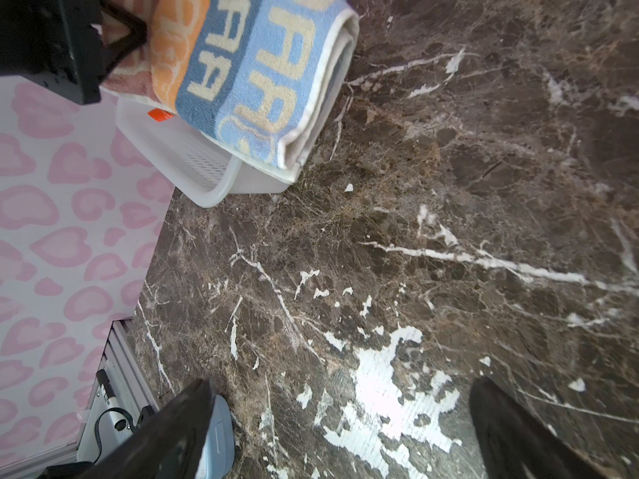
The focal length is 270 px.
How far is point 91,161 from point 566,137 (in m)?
0.645

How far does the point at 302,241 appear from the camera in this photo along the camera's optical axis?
318mm

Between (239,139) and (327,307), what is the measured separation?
17.2 cm

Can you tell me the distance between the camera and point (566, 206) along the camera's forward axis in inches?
6.87

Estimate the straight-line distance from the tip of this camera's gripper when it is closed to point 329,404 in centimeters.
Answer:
20.3

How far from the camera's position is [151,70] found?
0.279 meters

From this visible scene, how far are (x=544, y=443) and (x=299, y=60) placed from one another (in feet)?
0.736

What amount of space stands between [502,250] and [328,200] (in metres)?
0.174

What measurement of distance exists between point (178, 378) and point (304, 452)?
0.838ft

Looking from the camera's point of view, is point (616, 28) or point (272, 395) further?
point (272, 395)

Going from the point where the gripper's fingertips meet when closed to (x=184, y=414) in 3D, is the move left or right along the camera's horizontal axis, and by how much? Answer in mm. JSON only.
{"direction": "left", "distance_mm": 47}

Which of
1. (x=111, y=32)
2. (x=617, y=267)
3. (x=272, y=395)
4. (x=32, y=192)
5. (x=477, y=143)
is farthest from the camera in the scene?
(x=32, y=192)

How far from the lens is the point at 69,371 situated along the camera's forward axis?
22.98 inches

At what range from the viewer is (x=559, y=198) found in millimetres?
177

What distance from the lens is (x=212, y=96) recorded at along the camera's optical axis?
23.6cm

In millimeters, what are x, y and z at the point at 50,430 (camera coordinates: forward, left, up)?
(599, 556, -371)

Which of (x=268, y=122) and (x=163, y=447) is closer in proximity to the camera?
(x=163, y=447)

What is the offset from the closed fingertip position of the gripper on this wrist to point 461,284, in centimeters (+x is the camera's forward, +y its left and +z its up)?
(11.5, -10.9, 1.7)

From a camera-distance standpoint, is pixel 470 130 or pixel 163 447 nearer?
pixel 163 447

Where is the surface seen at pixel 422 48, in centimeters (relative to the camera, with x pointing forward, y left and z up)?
(25.6, -10.1, 17.5)

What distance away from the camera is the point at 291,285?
319 millimetres

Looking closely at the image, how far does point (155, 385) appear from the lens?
475 mm

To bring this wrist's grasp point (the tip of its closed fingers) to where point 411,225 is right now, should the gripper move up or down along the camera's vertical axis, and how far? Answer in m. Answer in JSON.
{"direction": "up", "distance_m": 0.062}

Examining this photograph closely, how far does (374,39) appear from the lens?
29.2 cm

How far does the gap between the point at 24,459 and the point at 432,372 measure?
83.7 cm

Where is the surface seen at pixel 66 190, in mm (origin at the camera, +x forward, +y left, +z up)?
(481, 419, 77)

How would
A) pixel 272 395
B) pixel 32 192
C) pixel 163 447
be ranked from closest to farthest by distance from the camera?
pixel 163 447
pixel 272 395
pixel 32 192
